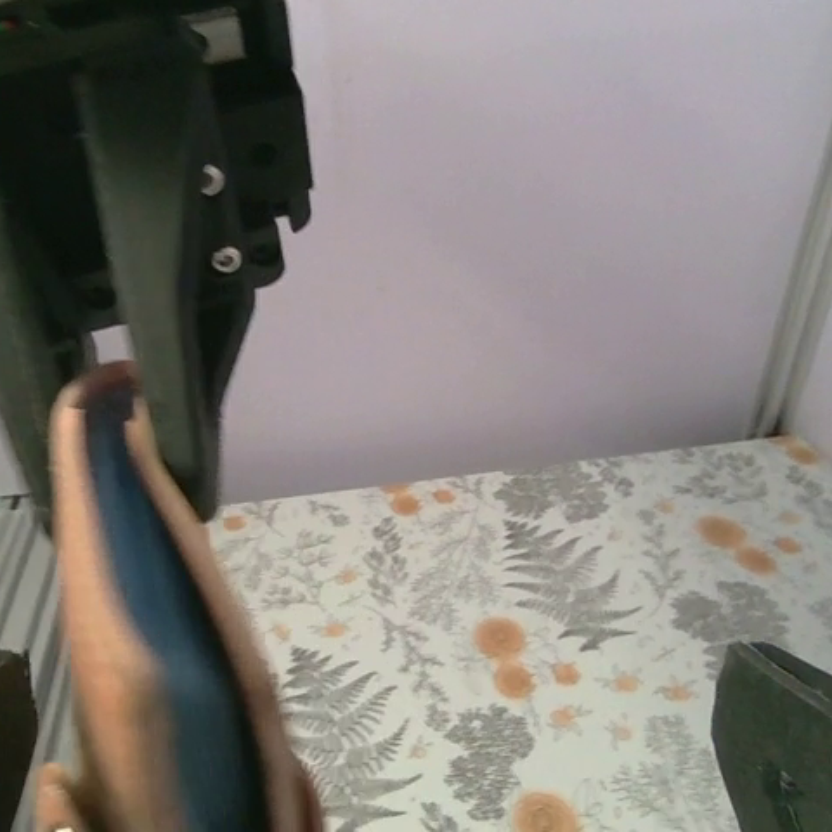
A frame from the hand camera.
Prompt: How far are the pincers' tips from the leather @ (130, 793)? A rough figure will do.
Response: My estimate: 0.03 m.

